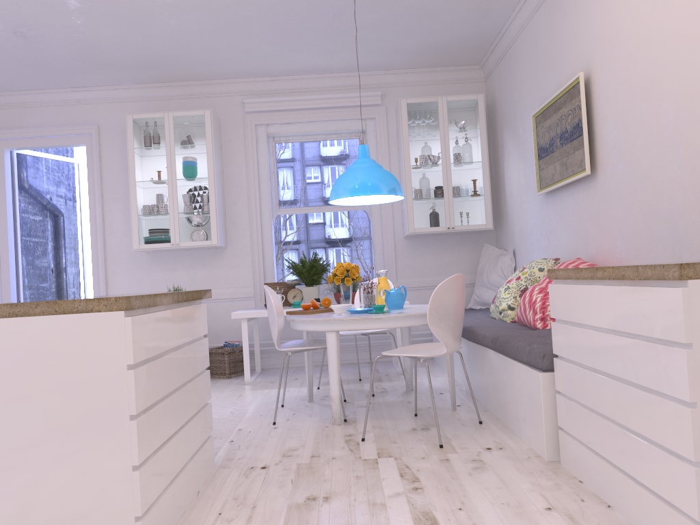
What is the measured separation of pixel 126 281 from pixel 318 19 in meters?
3.20

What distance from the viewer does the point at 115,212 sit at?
6.15 meters

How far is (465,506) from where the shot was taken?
2.20 m

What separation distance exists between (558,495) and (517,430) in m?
0.84

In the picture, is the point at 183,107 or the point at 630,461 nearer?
the point at 630,461

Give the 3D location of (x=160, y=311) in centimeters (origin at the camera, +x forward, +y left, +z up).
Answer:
(220, 69, -18)

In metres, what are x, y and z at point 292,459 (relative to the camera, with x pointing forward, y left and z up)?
(2.92, 0.28, -0.95)

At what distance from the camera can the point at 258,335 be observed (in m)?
5.80

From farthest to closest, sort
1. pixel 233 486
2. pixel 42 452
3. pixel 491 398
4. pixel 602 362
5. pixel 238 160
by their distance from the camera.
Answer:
1. pixel 238 160
2. pixel 491 398
3. pixel 233 486
4. pixel 602 362
5. pixel 42 452

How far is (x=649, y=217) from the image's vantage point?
3104mm

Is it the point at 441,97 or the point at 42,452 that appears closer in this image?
the point at 42,452

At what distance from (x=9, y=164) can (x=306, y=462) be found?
515cm

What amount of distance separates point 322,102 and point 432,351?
3583 mm

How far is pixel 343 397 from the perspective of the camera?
13.8 ft

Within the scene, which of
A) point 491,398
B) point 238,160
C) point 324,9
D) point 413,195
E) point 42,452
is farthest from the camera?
point 238,160

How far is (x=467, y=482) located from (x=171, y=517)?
45.4 inches

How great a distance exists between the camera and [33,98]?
242 inches

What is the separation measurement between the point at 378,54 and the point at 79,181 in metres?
3.87

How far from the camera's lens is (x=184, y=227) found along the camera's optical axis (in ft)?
18.9

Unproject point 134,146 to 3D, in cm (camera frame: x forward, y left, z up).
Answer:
(577, 205, 110)

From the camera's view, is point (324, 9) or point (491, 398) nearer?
point (491, 398)

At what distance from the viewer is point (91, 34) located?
16.0 feet

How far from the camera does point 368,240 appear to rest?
952 cm
